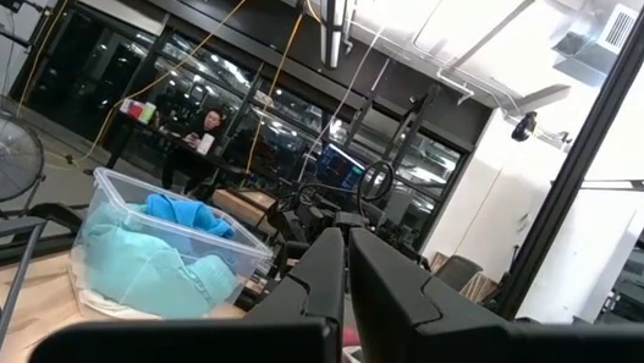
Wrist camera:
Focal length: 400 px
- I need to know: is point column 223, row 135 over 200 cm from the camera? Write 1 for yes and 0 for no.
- 1
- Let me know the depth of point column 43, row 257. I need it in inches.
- 21.9 in
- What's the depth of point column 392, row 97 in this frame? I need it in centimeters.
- 487.5 cm
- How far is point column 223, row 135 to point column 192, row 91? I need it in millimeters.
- 677 mm
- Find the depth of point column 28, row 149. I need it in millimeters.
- 2429 mm
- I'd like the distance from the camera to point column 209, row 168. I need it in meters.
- 4.517 m
